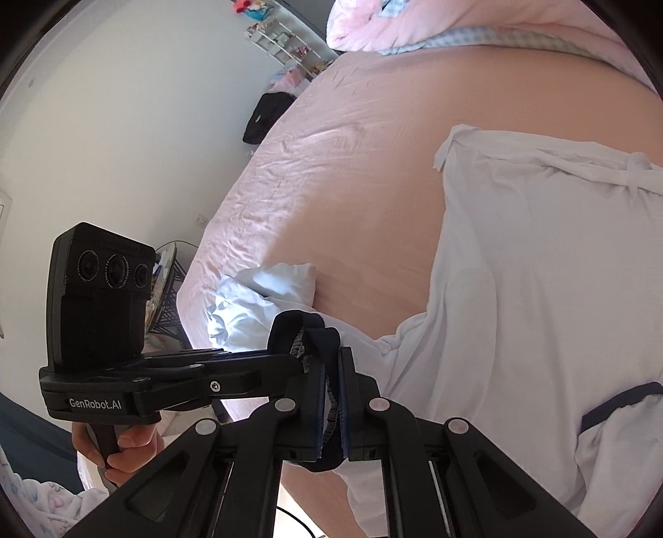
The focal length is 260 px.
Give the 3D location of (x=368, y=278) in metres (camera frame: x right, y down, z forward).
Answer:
(0.044, -0.011, 0.303)

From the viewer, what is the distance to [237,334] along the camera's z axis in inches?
13.38

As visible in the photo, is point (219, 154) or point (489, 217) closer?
point (489, 217)

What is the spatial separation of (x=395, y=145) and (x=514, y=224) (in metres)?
0.255

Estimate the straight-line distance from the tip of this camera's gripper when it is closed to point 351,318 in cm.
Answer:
16.9

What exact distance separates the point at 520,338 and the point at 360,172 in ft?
1.141

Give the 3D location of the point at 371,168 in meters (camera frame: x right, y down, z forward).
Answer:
(0.065, -0.196, 0.384)

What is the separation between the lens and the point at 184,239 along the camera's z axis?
1877mm

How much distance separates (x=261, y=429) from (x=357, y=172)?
1.375 ft

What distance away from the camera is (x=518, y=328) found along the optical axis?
170mm

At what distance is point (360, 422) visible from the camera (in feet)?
0.243

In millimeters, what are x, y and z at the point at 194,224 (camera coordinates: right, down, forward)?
(-1158, -538, 1904)

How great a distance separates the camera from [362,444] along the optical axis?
0.068 meters

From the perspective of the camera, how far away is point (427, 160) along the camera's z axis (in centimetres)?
31.3

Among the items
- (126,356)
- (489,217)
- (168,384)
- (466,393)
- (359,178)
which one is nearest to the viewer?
(168,384)

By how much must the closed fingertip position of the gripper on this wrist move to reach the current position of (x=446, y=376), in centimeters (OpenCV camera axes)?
(9.4, 3.7, 5.8)

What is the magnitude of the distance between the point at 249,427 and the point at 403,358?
0.178 m

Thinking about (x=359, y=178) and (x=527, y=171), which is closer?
(x=527, y=171)

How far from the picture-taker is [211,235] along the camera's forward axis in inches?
30.83

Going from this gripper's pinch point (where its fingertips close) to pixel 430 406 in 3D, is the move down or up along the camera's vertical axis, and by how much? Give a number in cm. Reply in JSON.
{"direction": "down", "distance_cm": 6.3}

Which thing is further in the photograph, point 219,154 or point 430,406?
point 219,154

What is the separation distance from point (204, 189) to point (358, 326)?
83.55 inches

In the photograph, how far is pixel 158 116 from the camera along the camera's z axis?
4.438ft

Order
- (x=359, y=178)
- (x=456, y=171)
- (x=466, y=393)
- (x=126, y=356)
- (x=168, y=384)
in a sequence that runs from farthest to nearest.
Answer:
(x=359, y=178), (x=456, y=171), (x=466, y=393), (x=126, y=356), (x=168, y=384)

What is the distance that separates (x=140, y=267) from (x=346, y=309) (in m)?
0.227

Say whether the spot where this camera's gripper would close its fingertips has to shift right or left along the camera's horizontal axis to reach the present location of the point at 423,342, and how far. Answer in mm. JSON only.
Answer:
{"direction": "right", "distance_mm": 79}

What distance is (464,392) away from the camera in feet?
0.577
